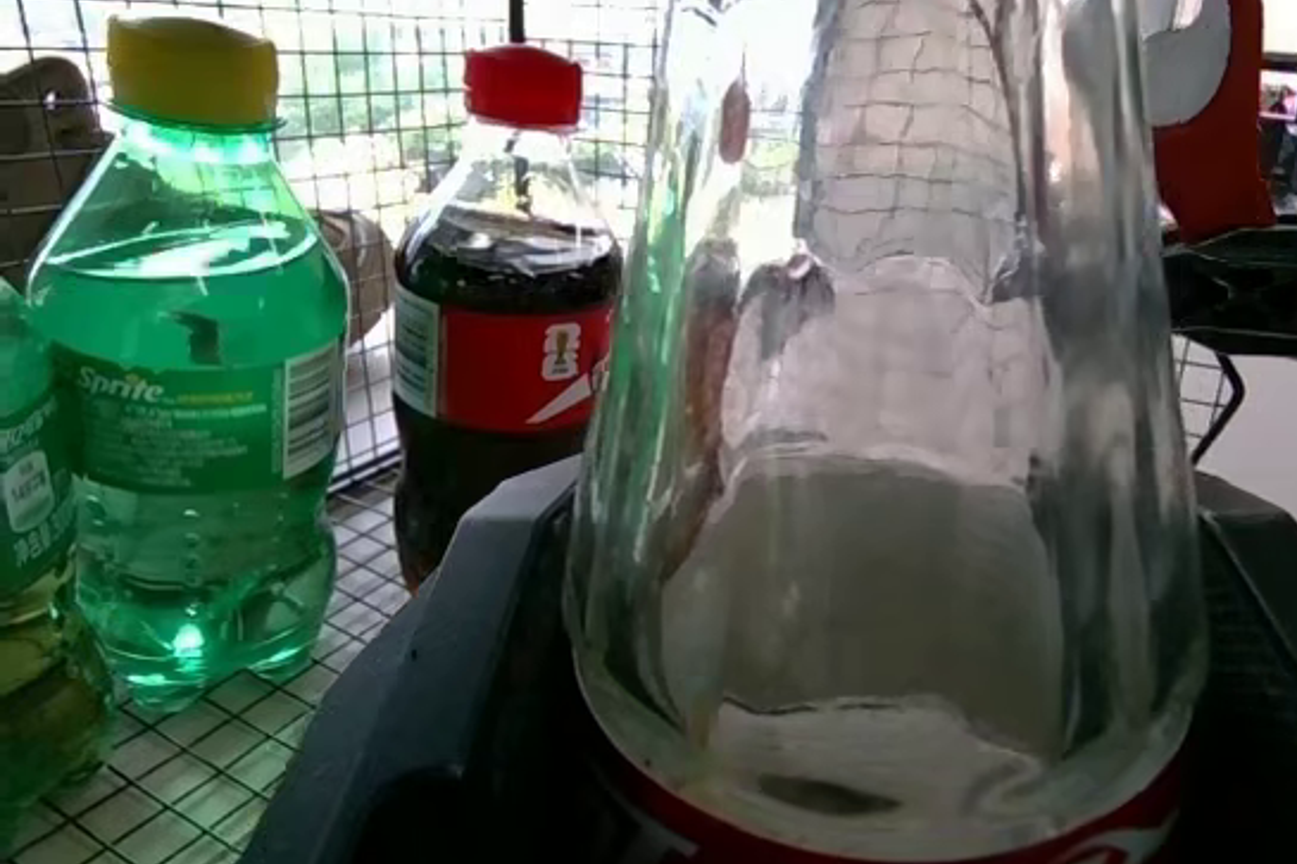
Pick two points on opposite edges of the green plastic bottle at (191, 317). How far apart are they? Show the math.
Physical span ≈ 15.0 cm
Edges: (141, 17), (252, 672)
Span in pixels = √((252 - 141)² + (672 - 17)²) = 664 px
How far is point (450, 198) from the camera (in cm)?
23.4
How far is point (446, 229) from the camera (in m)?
0.231
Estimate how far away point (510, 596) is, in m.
0.066
